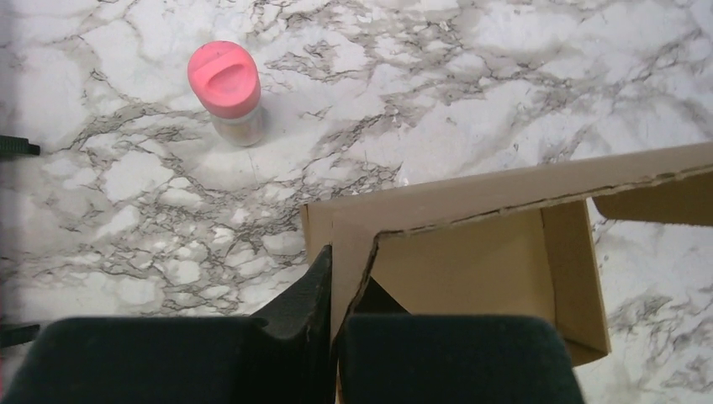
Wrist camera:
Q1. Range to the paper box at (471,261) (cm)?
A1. 36.8

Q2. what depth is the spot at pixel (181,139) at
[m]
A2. 0.333

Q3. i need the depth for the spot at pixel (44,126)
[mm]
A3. 313

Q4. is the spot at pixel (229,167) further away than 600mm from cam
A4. no

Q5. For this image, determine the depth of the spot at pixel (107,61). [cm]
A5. 32.4

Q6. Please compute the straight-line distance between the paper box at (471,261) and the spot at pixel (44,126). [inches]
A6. 16.1

